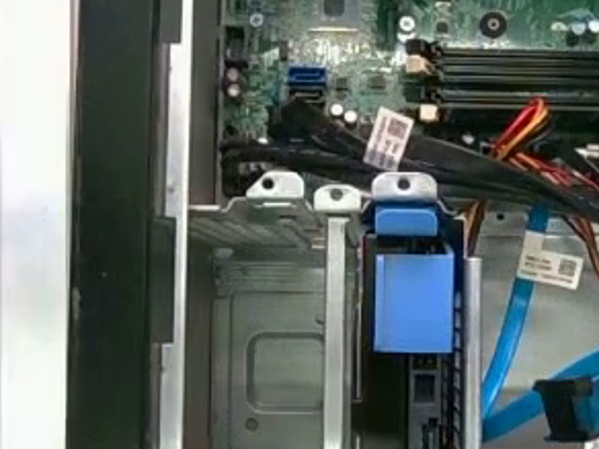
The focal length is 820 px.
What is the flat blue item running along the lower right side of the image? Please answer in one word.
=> Cable
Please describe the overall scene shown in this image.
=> The image shows the interior of an open computer chassis viewed from above. A green circuit board with memory slots occupies the top, with bundles of dark and coloured wires running across below it. Beneath these are metal brackets, a bay holding a component with bright blue parts, and a blue cable on the right.
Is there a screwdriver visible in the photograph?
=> No, there is no screwdriver visible in the photograph.
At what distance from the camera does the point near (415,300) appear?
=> 8.4 inches or so.
